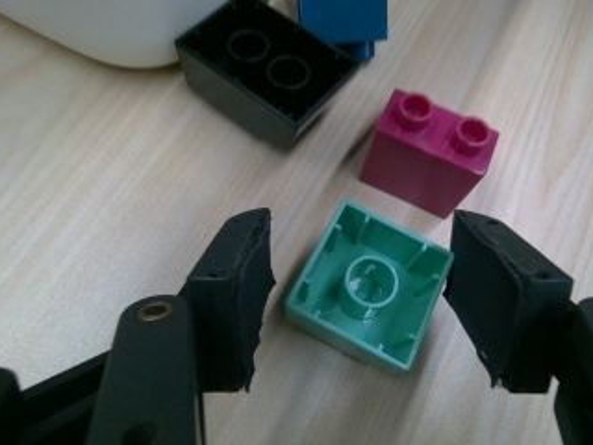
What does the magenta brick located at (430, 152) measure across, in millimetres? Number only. 30
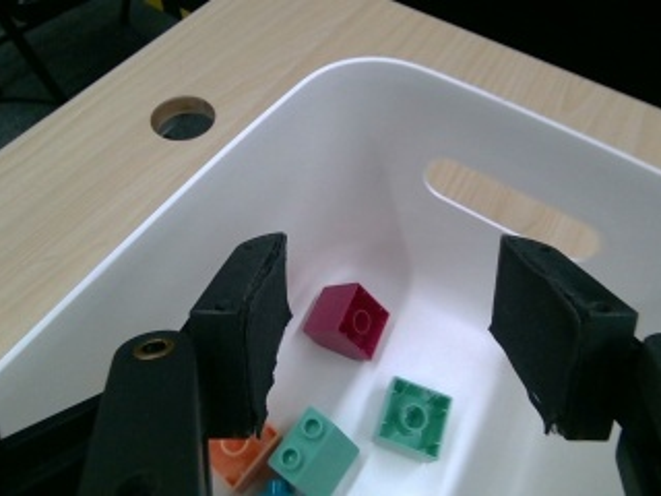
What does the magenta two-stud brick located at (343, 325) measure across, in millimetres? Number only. 40
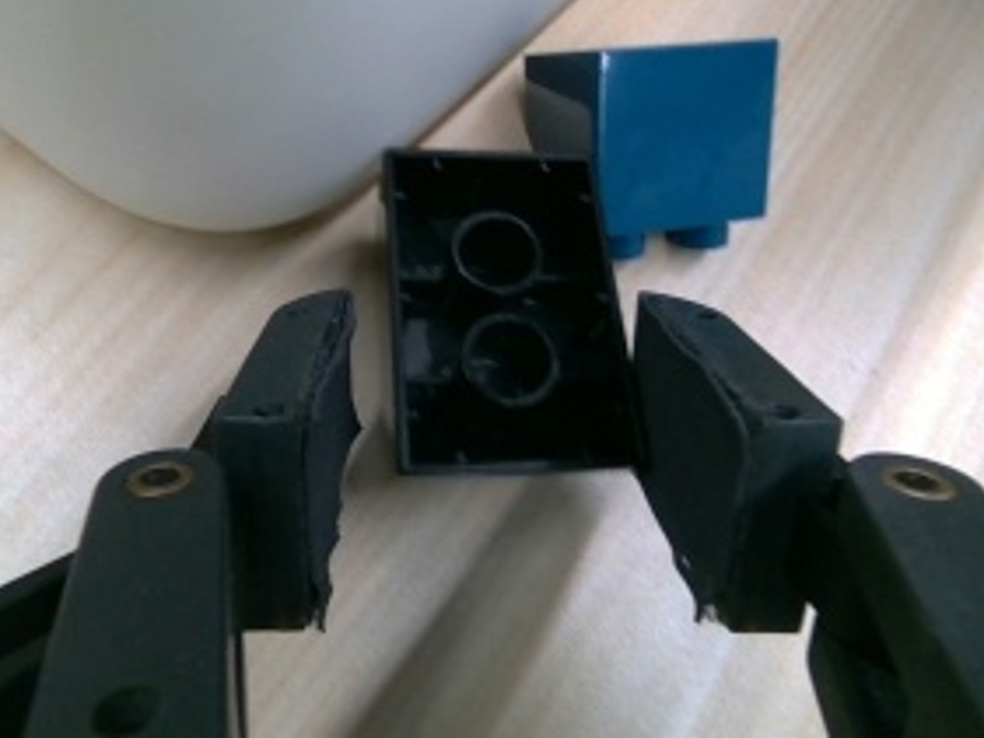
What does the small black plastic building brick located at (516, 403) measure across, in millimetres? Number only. 26
